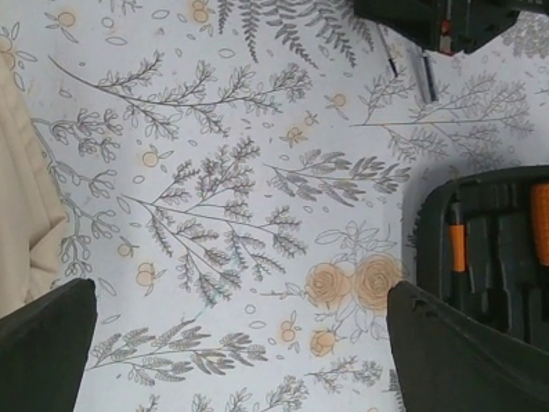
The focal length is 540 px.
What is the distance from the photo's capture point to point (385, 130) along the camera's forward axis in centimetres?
37.8

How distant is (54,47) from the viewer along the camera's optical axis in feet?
0.957

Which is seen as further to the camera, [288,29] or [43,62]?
[288,29]

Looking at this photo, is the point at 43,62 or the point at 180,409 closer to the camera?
the point at 43,62

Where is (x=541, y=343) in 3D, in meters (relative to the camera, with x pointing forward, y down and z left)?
(0.400, 0.102, -0.197)

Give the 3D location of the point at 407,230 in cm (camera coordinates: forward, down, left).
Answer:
(38.3, 1.7, -9.3)

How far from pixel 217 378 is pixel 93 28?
0.713ft

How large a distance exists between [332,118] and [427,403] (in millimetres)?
266

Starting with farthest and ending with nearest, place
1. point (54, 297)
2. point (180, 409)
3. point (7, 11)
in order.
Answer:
point (180, 409)
point (7, 11)
point (54, 297)

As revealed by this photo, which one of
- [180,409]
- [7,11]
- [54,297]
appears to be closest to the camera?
[54,297]

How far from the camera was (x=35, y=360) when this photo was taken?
0.104m

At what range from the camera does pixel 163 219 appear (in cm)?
31.4

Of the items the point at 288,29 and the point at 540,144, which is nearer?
the point at 288,29

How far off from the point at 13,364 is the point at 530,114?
1.424 feet

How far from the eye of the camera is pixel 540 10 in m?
0.258

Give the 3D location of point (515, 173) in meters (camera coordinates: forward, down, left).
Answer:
(0.382, -0.023, -0.168)

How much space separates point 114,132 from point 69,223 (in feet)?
0.187

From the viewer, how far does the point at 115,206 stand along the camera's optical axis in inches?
11.91

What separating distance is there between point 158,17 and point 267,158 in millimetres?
106

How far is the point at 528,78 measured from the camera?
0.435 metres

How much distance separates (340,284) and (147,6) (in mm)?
212

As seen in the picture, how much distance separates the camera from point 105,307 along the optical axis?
0.980 ft

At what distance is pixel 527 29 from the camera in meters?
0.435
